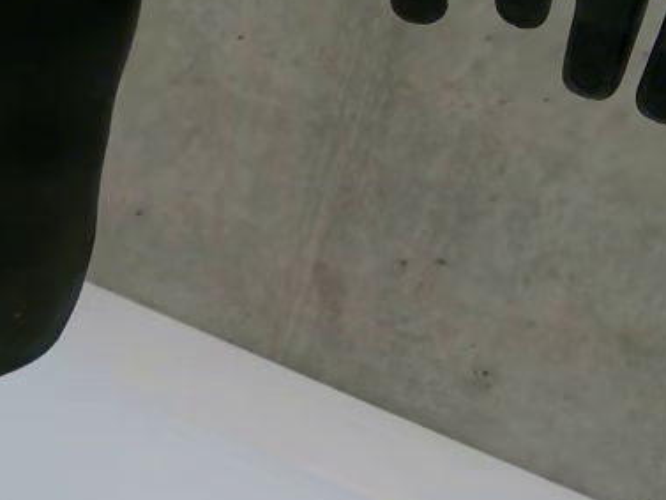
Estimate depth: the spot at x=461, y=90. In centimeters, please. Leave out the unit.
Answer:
65.1
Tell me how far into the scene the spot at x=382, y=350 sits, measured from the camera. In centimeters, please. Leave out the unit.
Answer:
71.2
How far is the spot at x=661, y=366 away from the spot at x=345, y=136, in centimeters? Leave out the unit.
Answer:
37.2
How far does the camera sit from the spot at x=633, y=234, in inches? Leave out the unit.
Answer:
24.0
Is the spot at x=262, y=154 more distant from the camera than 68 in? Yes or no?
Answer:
No.
